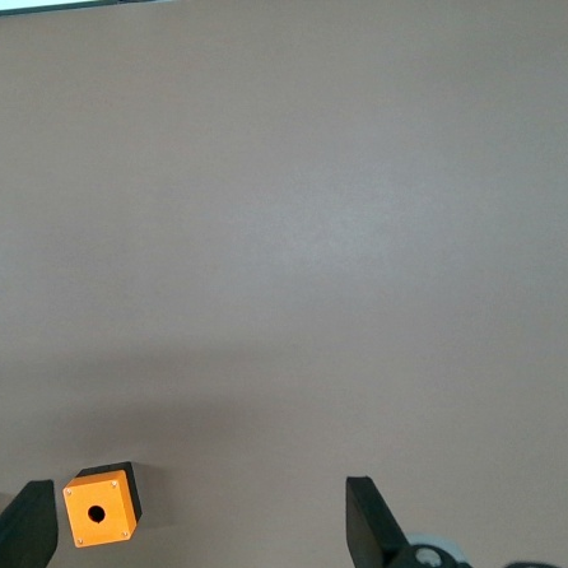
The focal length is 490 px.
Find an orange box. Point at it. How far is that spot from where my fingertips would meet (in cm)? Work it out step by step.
Where the fingertips would meet: pixel (201, 487), depth ≈ 16.4 cm
Orange box: pixel (101, 497), depth ≈ 60.3 cm
Forward = object depth - fingertip depth = 60.3 - 16.4 = 43.9 cm
Right of the fingertips ≈ -15.2 cm
Down from the fingertips ≈ 17.3 cm
Total distance = √(forward² + right² + down²) = √(43.9² + (-15.2)² + 17.3²) = 49.6 cm
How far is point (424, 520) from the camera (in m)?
0.639
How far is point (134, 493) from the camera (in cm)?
64.9
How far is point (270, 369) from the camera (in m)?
0.641
